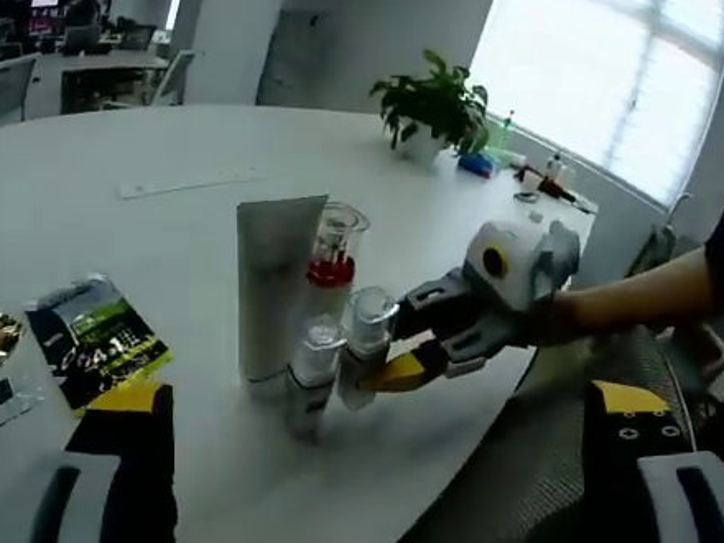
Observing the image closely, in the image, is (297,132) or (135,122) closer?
(135,122)

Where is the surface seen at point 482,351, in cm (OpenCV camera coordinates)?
(9.1, 6.2, 25.0)

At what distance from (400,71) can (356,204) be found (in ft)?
8.193

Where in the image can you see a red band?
[331,273]

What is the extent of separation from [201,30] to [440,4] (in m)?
1.967

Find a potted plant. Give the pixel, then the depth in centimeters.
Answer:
[431,109], 94.4 centimeters

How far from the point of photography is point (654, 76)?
4.549ft

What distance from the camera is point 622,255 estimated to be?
1.879 m

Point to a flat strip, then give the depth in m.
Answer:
[191,183], 0.559 m

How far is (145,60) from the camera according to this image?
6.104 feet

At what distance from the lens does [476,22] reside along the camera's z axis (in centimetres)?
204.4

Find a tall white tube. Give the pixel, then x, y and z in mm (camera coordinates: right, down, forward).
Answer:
[278,283], at (-53, 8, 220)

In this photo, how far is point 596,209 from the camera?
1424 millimetres

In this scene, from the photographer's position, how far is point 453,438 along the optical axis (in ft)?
0.983

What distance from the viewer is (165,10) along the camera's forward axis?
4215mm

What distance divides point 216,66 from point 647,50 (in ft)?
10.974

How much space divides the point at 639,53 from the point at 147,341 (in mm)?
2736

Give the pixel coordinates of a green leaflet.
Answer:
(94, 339)

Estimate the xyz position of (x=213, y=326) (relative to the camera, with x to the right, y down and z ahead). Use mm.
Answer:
(-154, 60, 335)

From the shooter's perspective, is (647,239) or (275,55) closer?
(647,239)

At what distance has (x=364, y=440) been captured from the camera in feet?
0.920

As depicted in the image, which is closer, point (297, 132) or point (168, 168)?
point (168, 168)
